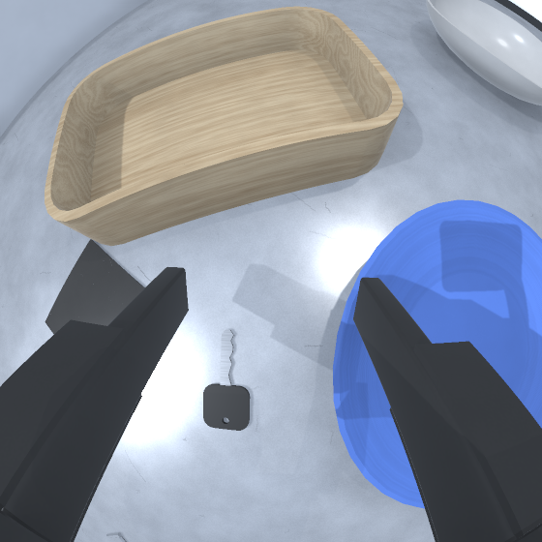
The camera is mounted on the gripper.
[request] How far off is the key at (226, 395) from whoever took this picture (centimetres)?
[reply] 14.3
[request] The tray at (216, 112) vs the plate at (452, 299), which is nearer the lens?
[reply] plate
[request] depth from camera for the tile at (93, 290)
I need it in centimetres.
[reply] 16.5
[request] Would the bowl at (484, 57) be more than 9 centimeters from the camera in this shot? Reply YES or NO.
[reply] YES
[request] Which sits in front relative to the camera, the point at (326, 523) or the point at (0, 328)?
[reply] point at (326, 523)
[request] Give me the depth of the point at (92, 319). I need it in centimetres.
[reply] 16.1
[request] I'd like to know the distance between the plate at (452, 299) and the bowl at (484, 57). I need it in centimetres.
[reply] 21.4
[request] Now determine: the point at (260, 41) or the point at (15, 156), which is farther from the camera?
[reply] point at (15, 156)
